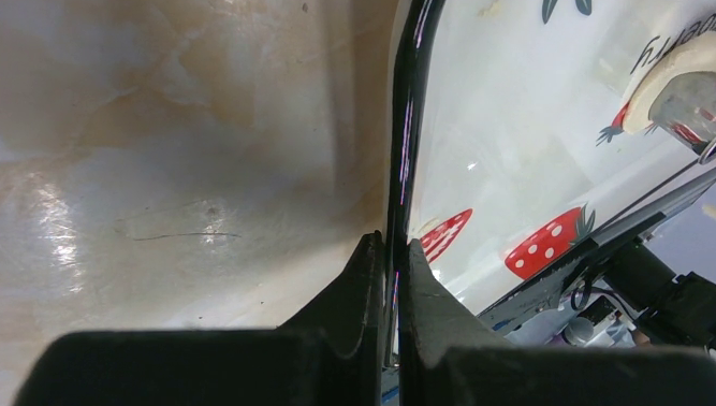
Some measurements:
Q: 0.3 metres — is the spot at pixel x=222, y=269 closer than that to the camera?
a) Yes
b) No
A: a) Yes
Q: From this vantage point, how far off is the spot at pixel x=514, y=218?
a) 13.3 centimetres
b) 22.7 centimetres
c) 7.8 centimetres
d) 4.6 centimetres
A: b) 22.7 centimetres
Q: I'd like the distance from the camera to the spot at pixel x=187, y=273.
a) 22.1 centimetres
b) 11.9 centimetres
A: b) 11.9 centimetres
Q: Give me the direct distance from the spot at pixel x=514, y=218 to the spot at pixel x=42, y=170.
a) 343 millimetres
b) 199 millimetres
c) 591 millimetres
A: b) 199 millimetres
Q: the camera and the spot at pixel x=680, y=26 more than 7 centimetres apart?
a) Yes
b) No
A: a) Yes
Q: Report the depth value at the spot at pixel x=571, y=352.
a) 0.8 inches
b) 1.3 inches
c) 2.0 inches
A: b) 1.3 inches
